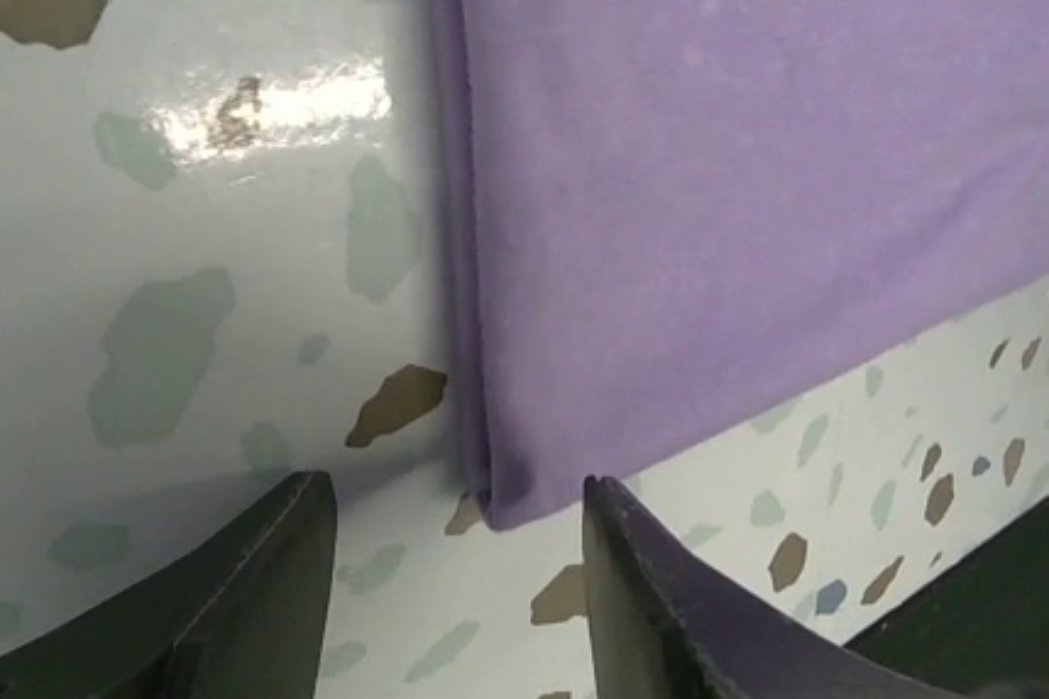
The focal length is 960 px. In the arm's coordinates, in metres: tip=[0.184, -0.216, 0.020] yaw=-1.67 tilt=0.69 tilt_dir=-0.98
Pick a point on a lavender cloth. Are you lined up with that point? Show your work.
Lavender cloth: at (830, 30)
Spot straight below the gripper: (409, 448)
Offset right in the image ≈ 0.089 m
Offset up in the image ≈ 0.062 m
Image right, in the arm's axes = (cos(yaw), sin(yaw)) = (cos(-1.67), sin(-1.67)) = (-0.099, -0.995)
Image up, in the arm's axes = (-sin(yaw), cos(yaw)) = (0.995, -0.099)
Move = offset right · image right + offset up · image up = 0.089 · (-0.099, -0.995) + 0.062 · (0.995, -0.099) = (0.053, -0.095) m
Target = tip + move = (0.184, -0.216) + (0.053, -0.095) = (0.237, -0.311) m
Distance to move = √(0.053² + (-0.095)²) = 0.109 m
Lined up (within 0.02 m)? 0.109 ≥ 0.02, so no
